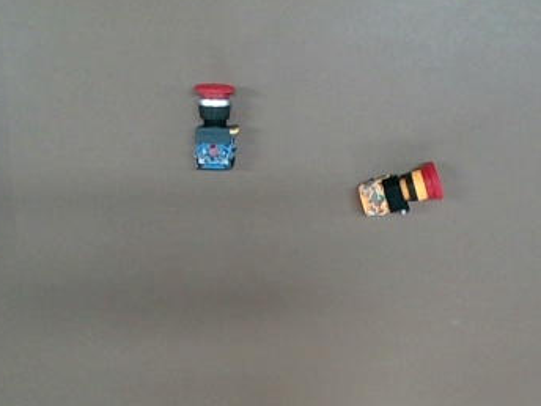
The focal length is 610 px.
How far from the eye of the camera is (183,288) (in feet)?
2.120

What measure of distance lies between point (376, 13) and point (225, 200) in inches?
9.07

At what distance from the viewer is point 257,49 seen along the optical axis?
594 mm

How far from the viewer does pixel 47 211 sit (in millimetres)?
647

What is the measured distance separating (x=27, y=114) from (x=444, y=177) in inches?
16.29

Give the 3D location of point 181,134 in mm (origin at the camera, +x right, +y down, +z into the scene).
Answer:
(-85, -66, 616)

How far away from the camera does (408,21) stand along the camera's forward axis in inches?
22.54

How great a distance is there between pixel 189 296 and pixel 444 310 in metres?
0.268

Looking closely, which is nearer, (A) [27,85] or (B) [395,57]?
(B) [395,57]

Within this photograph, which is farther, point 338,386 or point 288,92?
point 338,386

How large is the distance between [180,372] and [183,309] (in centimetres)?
7.4

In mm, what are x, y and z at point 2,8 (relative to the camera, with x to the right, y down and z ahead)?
(-249, -180, 615)

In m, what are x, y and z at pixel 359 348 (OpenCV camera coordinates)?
(0.095, 0.156, 0.637)

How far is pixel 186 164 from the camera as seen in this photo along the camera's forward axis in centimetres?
62.1

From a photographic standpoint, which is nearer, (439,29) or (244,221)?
(439,29)

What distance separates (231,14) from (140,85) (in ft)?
0.363

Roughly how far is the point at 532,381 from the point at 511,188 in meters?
0.216

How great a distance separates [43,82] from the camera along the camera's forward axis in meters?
0.623

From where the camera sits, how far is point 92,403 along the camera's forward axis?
68.3cm

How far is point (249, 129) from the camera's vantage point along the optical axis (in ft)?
1.996

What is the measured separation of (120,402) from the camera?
26.74 inches
